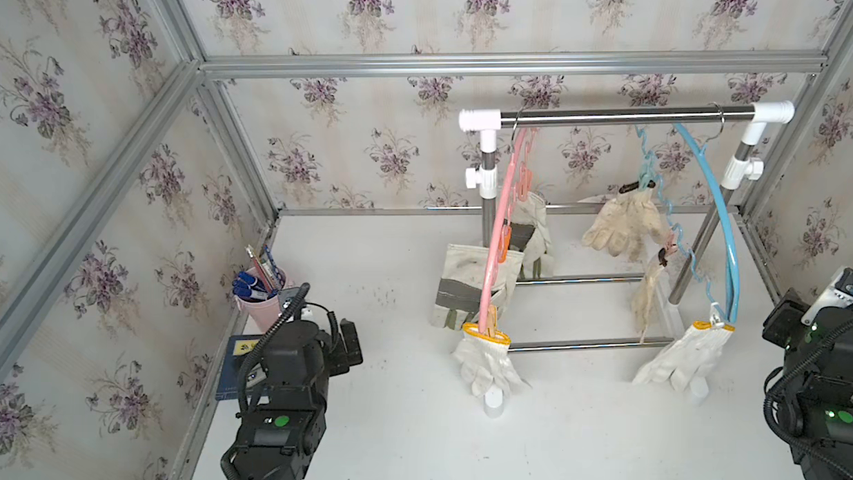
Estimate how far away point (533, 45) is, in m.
0.981
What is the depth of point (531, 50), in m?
0.986
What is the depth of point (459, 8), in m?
0.923
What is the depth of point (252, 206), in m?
1.204
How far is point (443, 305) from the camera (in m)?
0.921
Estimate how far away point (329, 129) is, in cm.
110.7
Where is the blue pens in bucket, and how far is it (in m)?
(263, 280), 0.980 m
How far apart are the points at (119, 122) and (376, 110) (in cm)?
45.1
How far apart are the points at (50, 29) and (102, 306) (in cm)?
38.5
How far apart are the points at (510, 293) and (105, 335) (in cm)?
63.4
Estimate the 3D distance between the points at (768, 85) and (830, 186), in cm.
24.0
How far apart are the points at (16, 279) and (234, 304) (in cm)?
36.6
